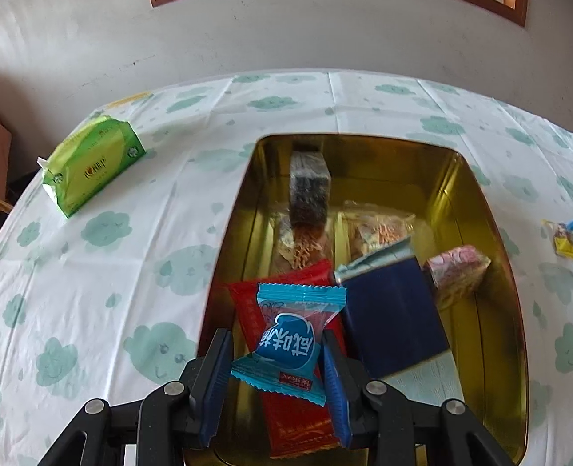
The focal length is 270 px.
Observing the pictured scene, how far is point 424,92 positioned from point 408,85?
0.112 feet

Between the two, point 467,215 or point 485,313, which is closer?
point 485,313

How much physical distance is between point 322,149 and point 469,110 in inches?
13.06

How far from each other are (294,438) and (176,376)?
3.45 inches

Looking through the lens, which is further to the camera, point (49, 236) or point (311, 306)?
point (49, 236)

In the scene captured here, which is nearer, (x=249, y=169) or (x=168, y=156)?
(x=249, y=169)

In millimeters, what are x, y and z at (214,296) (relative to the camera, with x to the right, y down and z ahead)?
(-37, 33, 135)

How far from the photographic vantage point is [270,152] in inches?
8.62

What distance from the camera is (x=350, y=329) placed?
5.33 inches

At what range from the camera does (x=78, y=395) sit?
13.9 centimetres

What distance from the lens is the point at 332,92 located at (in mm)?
369

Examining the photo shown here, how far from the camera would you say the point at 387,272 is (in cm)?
14.4

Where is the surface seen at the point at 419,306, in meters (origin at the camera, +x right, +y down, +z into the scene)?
(0.074, 0.039, 0.134)

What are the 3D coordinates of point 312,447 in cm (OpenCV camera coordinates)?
(1.5, 11.4, 11.4)

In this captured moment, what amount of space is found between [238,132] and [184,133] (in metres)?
0.080

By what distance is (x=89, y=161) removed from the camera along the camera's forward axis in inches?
10.07

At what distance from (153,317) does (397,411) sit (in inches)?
6.96

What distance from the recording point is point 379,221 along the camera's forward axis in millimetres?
191

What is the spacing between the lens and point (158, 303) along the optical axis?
0.185m

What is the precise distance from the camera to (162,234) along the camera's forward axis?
226 millimetres

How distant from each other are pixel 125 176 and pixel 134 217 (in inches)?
3.34

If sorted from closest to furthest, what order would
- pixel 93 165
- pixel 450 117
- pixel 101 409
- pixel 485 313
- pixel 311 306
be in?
1. pixel 101 409
2. pixel 311 306
3. pixel 485 313
4. pixel 93 165
5. pixel 450 117

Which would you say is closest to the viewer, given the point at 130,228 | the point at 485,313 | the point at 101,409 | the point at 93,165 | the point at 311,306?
the point at 101,409
